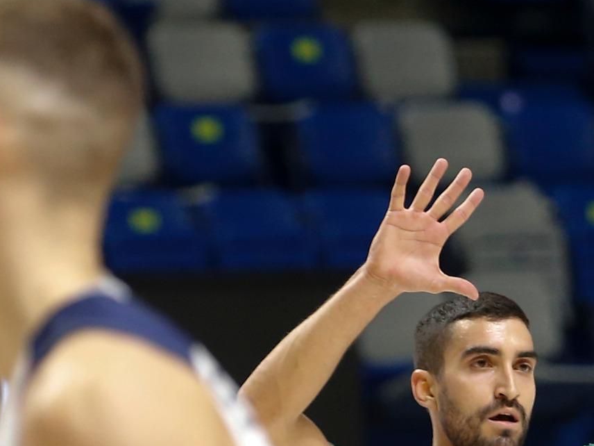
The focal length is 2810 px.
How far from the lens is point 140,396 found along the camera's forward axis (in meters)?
2.59

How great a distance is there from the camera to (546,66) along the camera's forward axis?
21.4 metres

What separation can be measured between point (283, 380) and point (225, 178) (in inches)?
406

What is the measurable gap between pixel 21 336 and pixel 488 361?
4423 mm

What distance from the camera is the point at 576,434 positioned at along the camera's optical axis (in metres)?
14.5

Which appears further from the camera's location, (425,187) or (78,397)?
(425,187)

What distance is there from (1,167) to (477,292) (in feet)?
12.2

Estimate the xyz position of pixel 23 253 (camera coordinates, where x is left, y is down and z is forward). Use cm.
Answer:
(29, 3, 298)

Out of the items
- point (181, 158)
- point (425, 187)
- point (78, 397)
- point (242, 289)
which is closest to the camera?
point (78, 397)

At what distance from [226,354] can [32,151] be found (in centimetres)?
1009

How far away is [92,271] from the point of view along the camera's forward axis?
302 cm

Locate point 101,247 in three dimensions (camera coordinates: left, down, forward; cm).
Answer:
(102, 13, 1471)

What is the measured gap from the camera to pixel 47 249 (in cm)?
299

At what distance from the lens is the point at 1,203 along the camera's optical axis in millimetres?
2985

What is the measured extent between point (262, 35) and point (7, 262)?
48.8 feet

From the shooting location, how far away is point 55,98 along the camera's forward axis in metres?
3.00

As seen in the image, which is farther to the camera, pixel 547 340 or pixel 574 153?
pixel 574 153

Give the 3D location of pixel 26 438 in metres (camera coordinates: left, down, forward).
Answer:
(0.25, 0.20, 2.64)

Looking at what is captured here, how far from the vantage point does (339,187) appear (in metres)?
16.9

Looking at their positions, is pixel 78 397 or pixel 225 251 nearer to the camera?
pixel 78 397

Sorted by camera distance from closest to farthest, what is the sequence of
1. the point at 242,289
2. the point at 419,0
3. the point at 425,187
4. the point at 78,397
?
the point at 78,397
the point at 425,187
the point at 242,289
the point at 419,0

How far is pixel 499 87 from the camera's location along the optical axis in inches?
802

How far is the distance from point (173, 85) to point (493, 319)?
1025 centimetres
